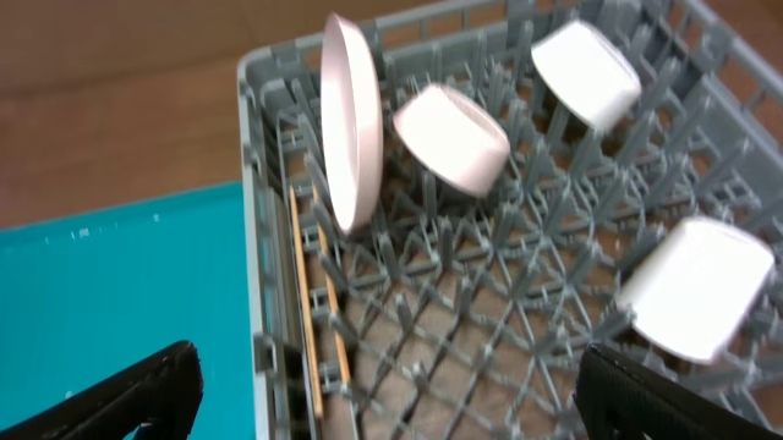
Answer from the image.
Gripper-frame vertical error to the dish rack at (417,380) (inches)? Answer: Go 7.8 in down.
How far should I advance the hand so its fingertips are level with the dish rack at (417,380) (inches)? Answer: That'd be 7.1 in.
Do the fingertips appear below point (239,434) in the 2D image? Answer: No.
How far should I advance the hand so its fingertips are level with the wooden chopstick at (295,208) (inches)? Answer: That'd be 13.1 in.
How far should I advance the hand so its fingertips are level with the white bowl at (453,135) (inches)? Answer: That'd be 10.3 in.
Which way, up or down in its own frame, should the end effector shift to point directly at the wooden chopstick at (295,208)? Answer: Go down.
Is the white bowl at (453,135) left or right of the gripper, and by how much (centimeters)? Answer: It's 5.3 cm right.
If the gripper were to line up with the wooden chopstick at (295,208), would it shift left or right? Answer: Pretty sure it's left.
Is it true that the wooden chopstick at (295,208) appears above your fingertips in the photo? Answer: Yes.
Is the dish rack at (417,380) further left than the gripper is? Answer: No
